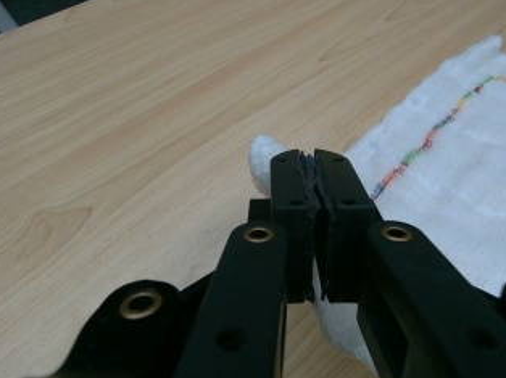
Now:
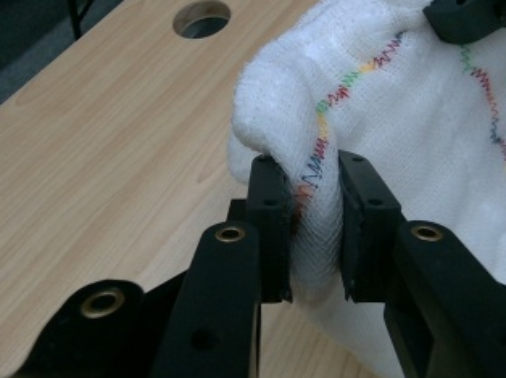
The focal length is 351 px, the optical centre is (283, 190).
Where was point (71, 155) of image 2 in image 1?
[207, 21]
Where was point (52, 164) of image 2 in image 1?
[189, 23]
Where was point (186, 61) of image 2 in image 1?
out of view
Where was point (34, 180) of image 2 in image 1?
[172, 30]
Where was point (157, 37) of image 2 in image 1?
out of view
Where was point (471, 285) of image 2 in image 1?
on the gripper
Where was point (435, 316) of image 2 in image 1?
on the gripper
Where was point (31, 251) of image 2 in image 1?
[164, 75]
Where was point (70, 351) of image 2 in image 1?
on the gripper
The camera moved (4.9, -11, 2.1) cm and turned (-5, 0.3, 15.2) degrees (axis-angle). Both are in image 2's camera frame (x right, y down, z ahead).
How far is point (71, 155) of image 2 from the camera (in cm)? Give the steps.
In image 1: (207, 21)
Lens distortion: small
With the camera's turn undone = (207, 21) rotated by (5, -0.3, -15.2) degrees = (154, 9)
Disparity in y = 9 − 155 = -146 px
Pixels from centre = 9 − 190 = -181 px
Depth = (focal length × move down − pixels from centre × move ahead) ÷ disparity = (351 × (-11) − (-181) × 2.1) ÷ (-146) = (-3861 − (-380.1)) ÷ (-146) = -3480.9 ÷ (-146) = 23.8 cm
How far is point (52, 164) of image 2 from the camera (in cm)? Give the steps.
In image 1: (189, 23)
Lens distortion: small
With the camera's turn undone = (189, 23) rotated by (5, -0.3, -15.2) degrees = (136, 17)
Disparity in y = 17 − 164 = -147 px
Pixels from centre = 17 − 190 = -173 px
Depth = (focal length × move down − pixels from centre × move ahead) ÷ disparity = (351 × (-11) − (-173) × 2.1) ÷ (-147) = (-3861 − (-363.3)) ÷ (-147) = -3497.7 ÷ (-147) = 23.8 cm
